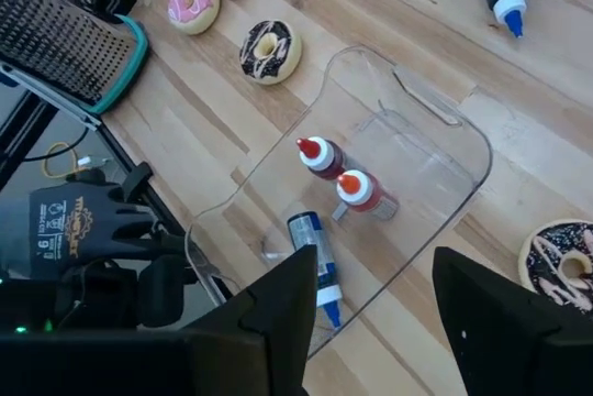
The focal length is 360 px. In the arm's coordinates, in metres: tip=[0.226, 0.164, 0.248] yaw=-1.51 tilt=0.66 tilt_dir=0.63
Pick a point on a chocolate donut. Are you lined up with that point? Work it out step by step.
Chocolate donut: pixel (568, 240)
Spot straight below the gripper: (458, 265)
Gap right in the picture ≈ 0.091 m
Gap up in the picture ≈ 0.020 m
Picture right, in the arm's axes = (cos(yaw), sin(yaw)) = (cos(-1.51), sin(-1.51)) = (0.061, -0.998)
Picture up, in the arm's axes = (-sin(yaw), cos(yaw)) = (0.998, 0.061)
Move = gap right * picture right + gap up * picture up = 0.091 * (0.061, -0.998) + 0.020 * (0.998, 0.061) = (0.026, -0.090) m
New position = tip + move = (0.226, 0.164) + (0.026, -0.090) = (0.252, 0.074) m
Distance to move = sqrt(0.026^2 + (-0.090)^2) = 0.094 m
Lined up (within 0.02 m)? 0.094 >= 0.02, so no
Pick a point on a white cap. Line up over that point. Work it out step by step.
White cap: pixel (319, 163)
Spot straight below the gripper: (458, 265)
Gap right in the picture ≈ -0.103 m
Gap up in the picture ≈ 0.086 m
Picture right, in the arm's axes = (cos(yaw), sin(yaw)) = (cos(-1.51), sin(-1.51)) = (0.061, -0.998)
Picture up, in the arm's axes = (-sin(yaw), cos(yaw)) = (0.998, 0.061)
Move = gap right * picture right + gap up * picture up = -0.103 * (0.061, -0.998) + 0.086 * (0.998, 0.061) = (0.080, 0.108) m
New position = tip + move = (0.226, 0.164) + (0.080, 0.108) = (0.306, 0.272) m
Distance to move = sqrt(0.080^2 + 0.108^2) = 0.134 m
Lined up to begin with (within 0.02 m)? 0.134 >= 0.02, so no
